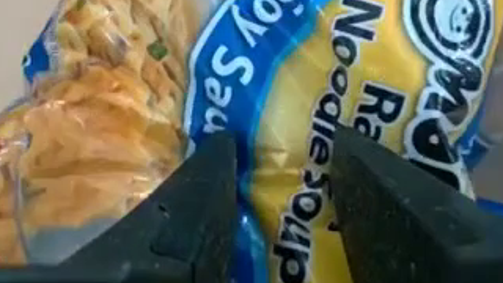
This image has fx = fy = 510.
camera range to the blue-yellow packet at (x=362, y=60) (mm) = 105
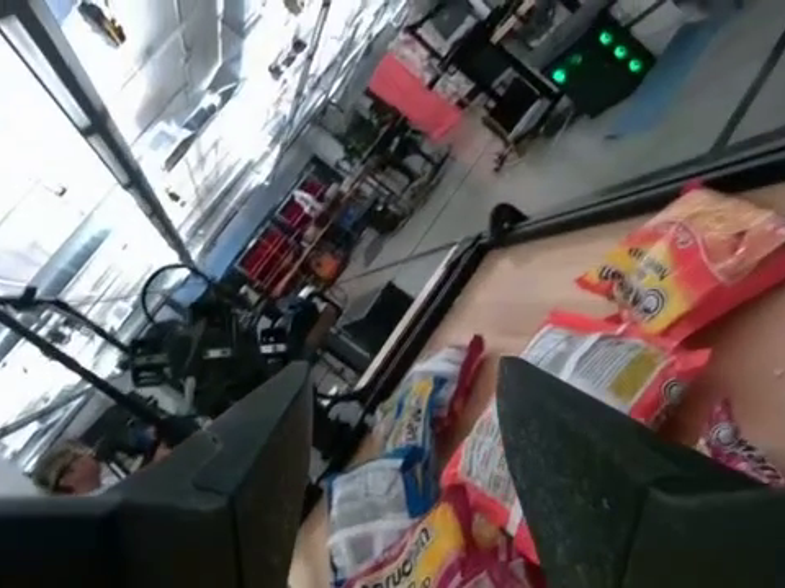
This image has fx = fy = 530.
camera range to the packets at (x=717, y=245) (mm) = 329
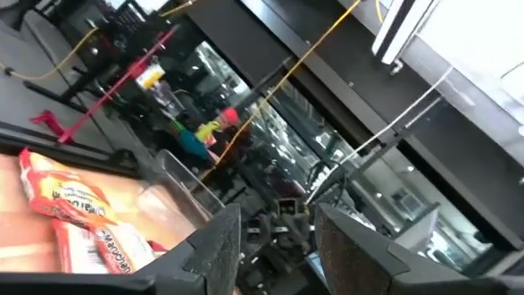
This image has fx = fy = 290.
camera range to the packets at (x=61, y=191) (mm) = 376
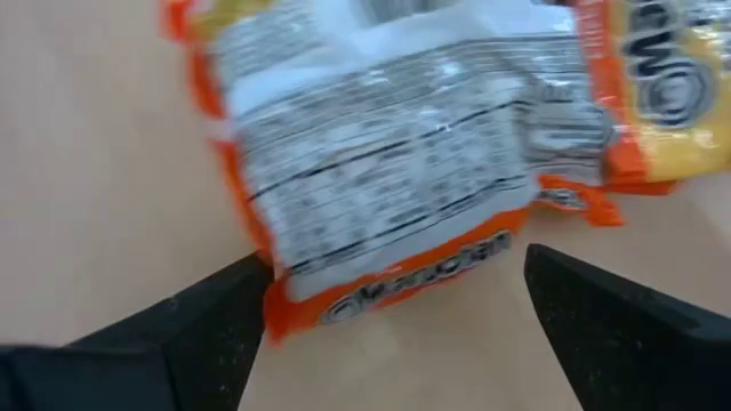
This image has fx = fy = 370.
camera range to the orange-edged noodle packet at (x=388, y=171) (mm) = 93
